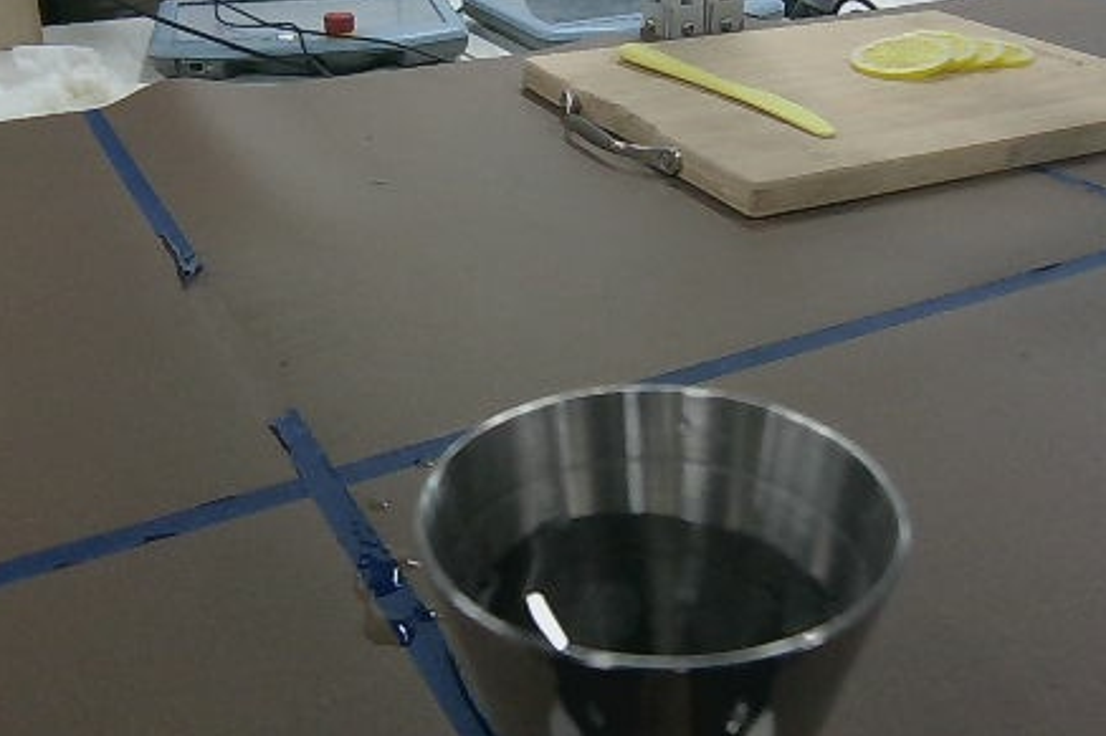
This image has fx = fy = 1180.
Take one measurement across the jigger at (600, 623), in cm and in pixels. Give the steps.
Physical size ~ 6.2 cm
Endpoints: (444, 623), (869, 623)
Size in the image = 869 - 444 = 425 px
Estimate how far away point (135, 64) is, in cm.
112.8
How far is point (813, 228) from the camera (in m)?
0.517
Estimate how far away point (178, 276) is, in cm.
46.5
